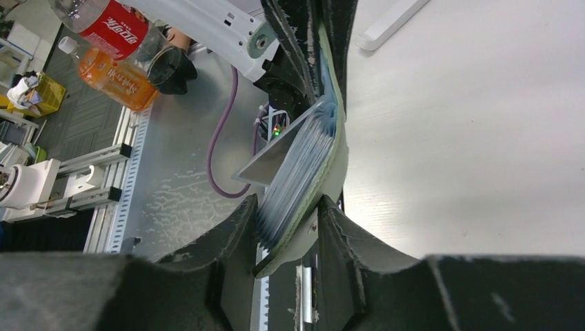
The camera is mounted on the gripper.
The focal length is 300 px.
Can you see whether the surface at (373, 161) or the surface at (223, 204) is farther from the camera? The surface at (223, 204)
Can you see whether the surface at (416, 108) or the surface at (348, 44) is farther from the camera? The surface at (416, 108)
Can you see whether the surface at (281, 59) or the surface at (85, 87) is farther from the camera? The surface at (85, 87)
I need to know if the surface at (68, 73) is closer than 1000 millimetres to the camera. Nope
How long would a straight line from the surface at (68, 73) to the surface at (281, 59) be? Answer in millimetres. 3698 millimetres
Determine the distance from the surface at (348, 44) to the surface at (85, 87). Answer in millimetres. 3397 millimetres
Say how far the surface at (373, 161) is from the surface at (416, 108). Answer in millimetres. 99 millimetres
